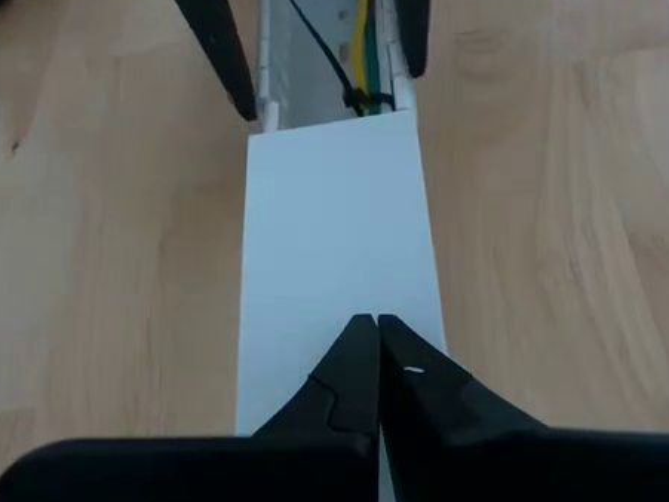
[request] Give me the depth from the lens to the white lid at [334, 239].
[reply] 4.9 inches.
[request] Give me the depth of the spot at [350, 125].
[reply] 5.5 inches.
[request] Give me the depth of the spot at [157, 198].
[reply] 8.4 inches.
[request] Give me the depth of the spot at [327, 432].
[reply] 2.3 inches.
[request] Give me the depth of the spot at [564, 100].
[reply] 7.6 inches.
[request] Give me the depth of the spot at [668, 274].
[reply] 6.2 inches.
